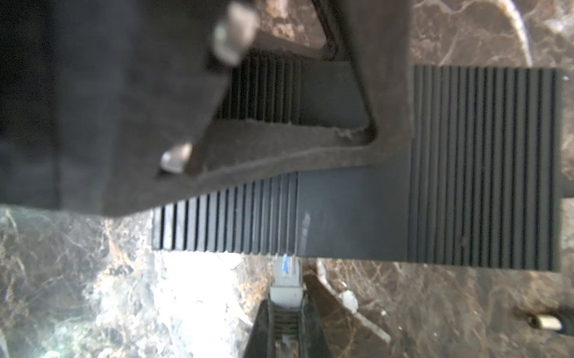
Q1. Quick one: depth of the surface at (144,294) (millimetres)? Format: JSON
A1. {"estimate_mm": 103}

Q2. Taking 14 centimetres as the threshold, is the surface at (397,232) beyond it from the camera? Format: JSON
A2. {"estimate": false}

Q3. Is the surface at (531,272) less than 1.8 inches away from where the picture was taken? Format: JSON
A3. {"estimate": false}

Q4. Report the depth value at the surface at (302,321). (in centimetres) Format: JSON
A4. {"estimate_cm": 7.6}

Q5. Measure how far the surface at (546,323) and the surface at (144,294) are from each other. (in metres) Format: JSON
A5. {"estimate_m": 0.178}

